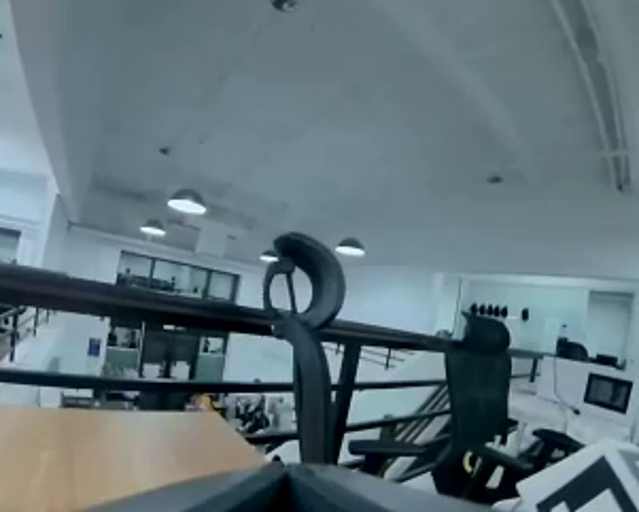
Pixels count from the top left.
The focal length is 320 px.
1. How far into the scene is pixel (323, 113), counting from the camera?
Depth: 3590 mm.
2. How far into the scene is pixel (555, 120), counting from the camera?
Depth: 3099 mm.
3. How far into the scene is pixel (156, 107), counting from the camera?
Depth: 3377 mm.
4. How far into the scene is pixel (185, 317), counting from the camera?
Depth: 714 mm.
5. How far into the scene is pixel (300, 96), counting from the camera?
Depth: 3348 mm.
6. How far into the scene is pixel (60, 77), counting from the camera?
Depth: 1648 mm.
